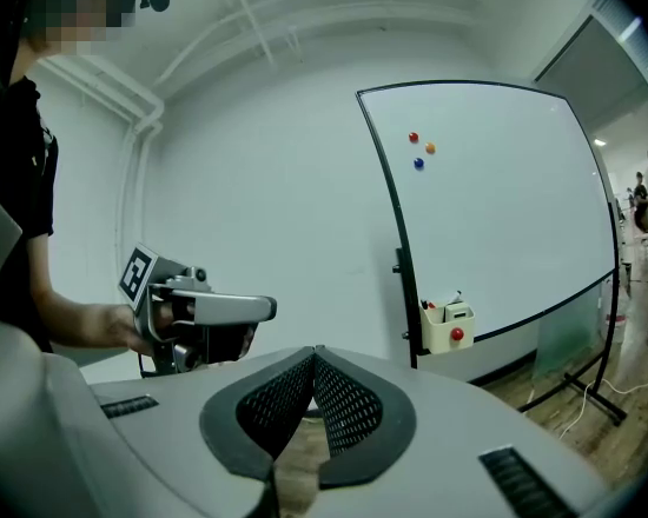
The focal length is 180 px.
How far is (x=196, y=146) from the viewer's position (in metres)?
1.18

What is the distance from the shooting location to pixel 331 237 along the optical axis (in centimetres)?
98.4

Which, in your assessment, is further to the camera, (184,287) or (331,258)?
(331,258)

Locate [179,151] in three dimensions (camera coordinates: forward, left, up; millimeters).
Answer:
(1220, 1352, 1016)

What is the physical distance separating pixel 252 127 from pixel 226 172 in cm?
39.3

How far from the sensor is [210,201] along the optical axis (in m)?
1.12

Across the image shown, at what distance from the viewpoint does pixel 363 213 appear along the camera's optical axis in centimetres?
95.7

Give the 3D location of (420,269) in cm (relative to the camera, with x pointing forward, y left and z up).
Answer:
(45.3, -26.2, -2.8)

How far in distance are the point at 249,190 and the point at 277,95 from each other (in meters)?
0.82

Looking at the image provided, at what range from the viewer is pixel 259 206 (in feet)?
3.45

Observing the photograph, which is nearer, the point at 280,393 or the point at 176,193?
the point at 280,393

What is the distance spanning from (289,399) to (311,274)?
0.92 m

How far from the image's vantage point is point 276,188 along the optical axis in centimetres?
103.7

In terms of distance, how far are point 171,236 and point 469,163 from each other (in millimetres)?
1884

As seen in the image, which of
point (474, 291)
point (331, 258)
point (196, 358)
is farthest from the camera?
point (331, 258)

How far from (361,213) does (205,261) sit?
110.0 centimetres

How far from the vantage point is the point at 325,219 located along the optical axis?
0.99 m

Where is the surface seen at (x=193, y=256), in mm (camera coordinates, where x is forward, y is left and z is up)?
(1142, 971, 19)

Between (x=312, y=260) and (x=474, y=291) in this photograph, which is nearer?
(x=474, y=291)

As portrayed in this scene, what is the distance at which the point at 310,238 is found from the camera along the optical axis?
100.3 centimetres

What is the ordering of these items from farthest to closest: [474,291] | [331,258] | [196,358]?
[331,258] → [474,291] → [196,358]

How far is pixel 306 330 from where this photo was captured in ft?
3.29

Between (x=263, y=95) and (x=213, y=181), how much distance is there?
0.82 metres
